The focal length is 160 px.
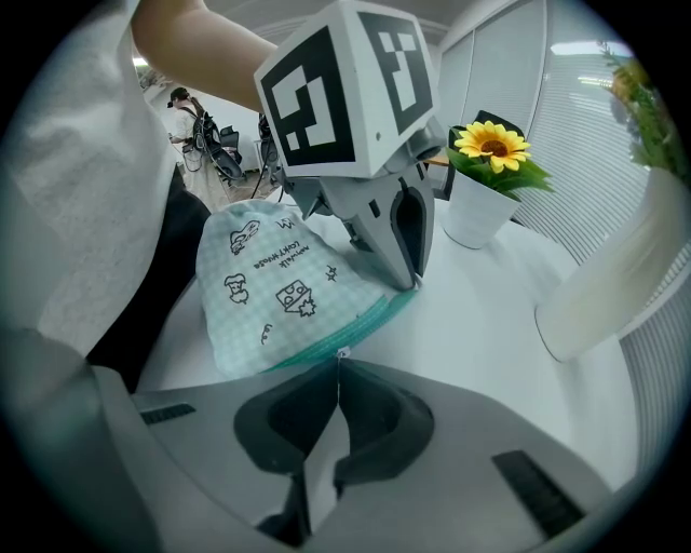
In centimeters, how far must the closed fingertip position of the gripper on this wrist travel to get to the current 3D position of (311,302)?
4.0

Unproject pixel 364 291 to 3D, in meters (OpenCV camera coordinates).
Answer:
(0.017, 0.011, 0.132)

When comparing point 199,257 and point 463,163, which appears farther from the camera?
point 463,163

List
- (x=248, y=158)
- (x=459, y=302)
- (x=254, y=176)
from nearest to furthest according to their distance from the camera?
(x=459, y=302) < (x=248, y=158) < (x=254, y=176)

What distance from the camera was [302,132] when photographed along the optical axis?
6.2cm

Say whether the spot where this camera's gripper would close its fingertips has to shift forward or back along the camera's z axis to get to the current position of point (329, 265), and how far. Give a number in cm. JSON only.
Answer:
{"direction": "forward", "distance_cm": 2.8}

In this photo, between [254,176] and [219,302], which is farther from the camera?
[254,176]

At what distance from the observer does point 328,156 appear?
0.063 meters

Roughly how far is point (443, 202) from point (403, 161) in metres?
0.317

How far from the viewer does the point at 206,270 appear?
114 millimetres

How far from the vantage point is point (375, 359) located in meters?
0.120

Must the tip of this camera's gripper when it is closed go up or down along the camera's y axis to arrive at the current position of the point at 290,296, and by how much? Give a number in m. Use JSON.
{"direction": "up", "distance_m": 0.039}

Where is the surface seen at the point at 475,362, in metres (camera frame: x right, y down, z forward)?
(0.120, 0.078, 0.114)

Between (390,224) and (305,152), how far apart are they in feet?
0.257

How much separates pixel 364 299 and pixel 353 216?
64 mm

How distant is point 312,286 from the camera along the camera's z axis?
0.123m

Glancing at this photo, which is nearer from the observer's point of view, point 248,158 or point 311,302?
point 311,302

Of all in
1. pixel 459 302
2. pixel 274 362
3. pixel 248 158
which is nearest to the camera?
pixel 274 362

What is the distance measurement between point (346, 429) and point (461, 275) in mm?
206

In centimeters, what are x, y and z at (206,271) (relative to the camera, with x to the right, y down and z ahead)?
(-11.5, -0.5, 11.4)

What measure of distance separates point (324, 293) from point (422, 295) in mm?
106

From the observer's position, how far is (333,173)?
6.8 centimetres

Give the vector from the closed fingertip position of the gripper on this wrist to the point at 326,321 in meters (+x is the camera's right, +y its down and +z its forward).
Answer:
(-0.006, -0.021, 0.010)

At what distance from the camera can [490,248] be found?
22.6 centimetres

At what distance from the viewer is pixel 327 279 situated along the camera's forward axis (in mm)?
127

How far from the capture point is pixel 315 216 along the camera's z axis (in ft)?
0.831

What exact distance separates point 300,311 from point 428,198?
0.479 feet
